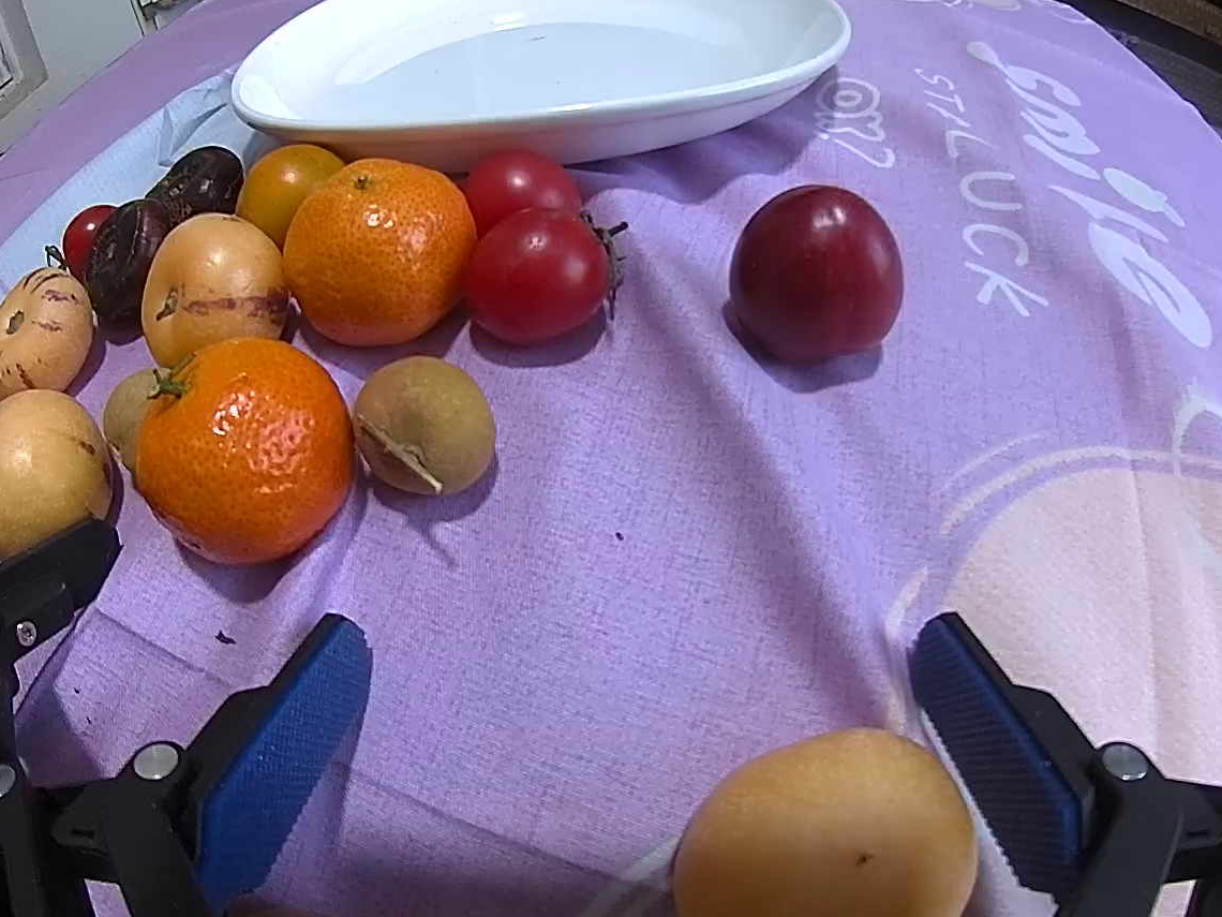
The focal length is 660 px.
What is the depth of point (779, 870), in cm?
6.9
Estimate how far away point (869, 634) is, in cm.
10.7
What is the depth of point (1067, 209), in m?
0.189
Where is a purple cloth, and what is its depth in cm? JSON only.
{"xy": [1122, 437], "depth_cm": 14.1}
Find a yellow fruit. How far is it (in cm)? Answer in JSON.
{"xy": [420, 413], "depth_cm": 11.7}
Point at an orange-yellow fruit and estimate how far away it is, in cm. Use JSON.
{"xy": [824, 868], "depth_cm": 6.7}
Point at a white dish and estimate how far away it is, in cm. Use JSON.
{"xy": [563, 49], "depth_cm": 25.7}
